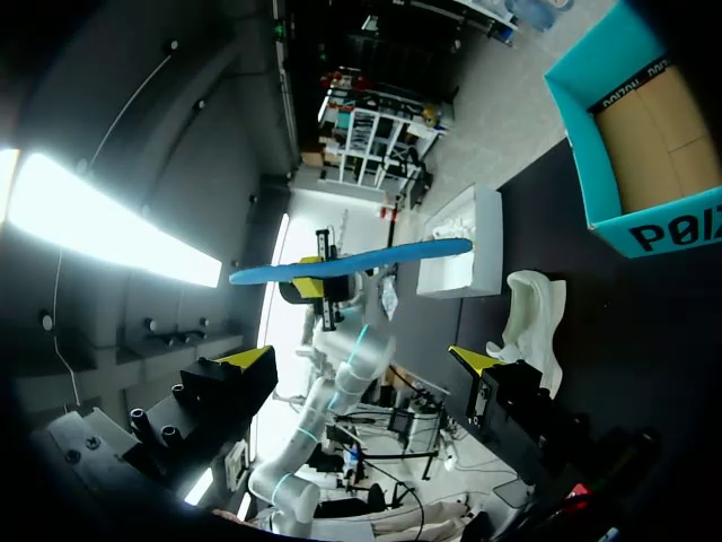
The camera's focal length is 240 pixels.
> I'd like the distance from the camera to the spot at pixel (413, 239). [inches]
approximately 156.7 in
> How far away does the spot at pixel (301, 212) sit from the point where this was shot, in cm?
approximately 511.1 cm
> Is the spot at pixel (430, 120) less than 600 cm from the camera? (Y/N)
Y
